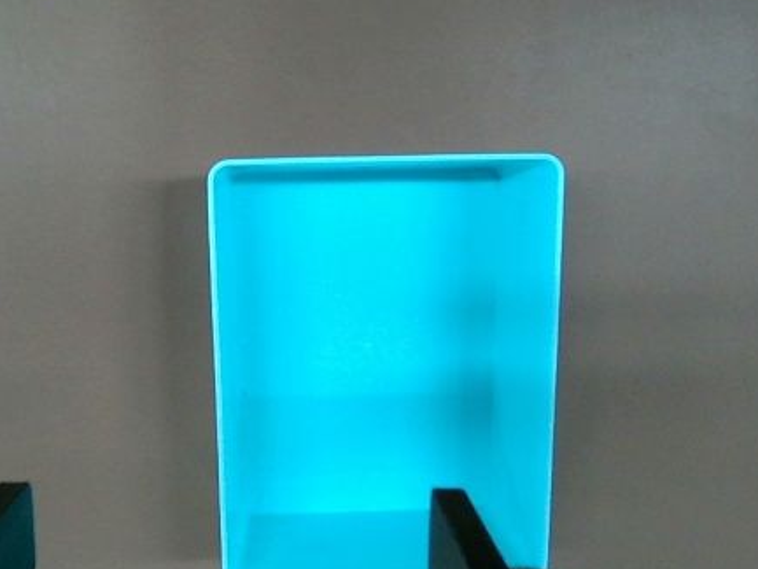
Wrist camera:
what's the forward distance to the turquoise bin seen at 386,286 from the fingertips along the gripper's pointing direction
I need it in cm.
About 39.3 cm

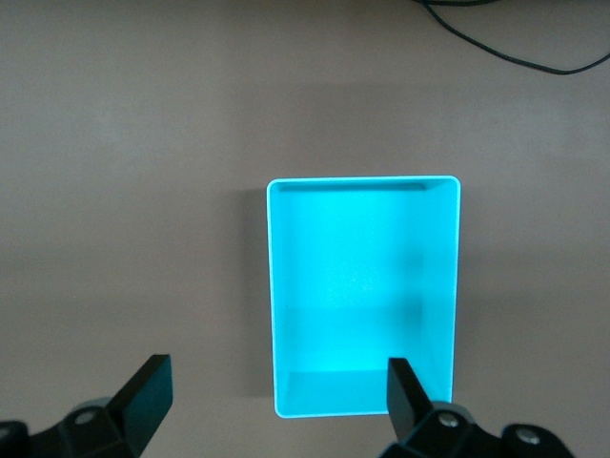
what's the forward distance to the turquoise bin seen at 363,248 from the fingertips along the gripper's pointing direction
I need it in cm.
About 39.3 cm

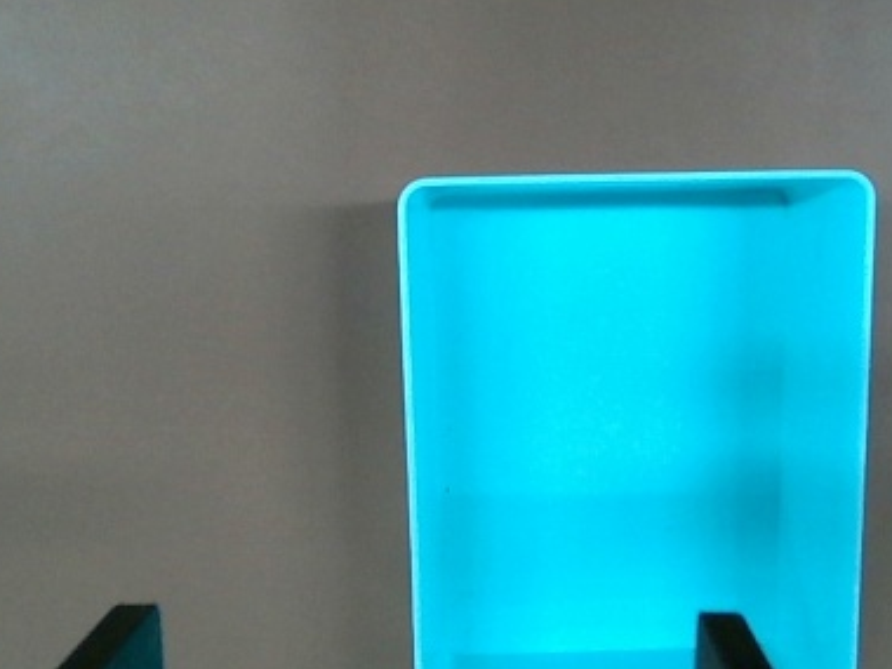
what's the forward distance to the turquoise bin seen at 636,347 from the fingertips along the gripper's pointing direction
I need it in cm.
About 39.4 cm

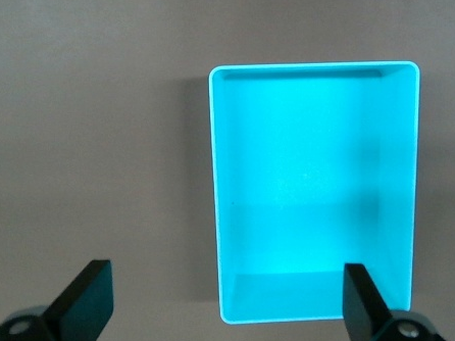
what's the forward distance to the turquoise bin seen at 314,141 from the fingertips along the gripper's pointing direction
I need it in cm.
About 38.8 cm

